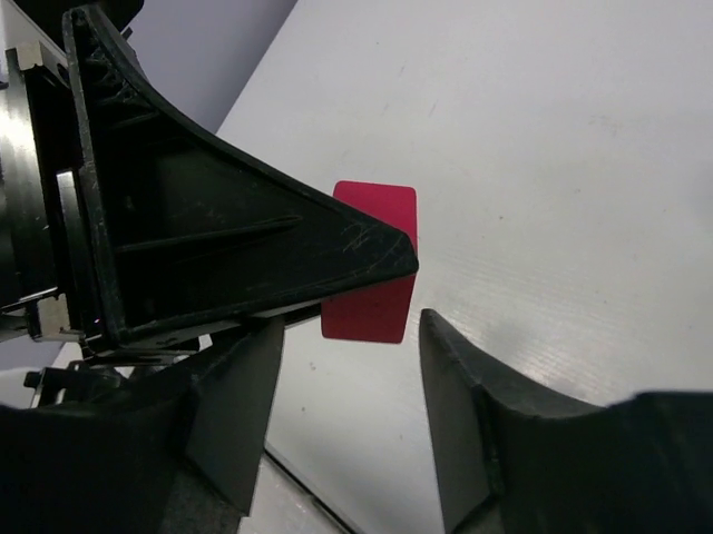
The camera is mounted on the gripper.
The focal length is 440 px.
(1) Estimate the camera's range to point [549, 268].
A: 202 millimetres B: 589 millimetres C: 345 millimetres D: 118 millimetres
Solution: C
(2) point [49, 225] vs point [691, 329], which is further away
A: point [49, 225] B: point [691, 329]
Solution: B
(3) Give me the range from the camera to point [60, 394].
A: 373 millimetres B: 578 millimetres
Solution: A
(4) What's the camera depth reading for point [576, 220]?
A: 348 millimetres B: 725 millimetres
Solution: A
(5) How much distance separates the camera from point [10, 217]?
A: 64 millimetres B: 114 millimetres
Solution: B
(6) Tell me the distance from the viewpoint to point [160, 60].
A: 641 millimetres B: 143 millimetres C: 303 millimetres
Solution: A
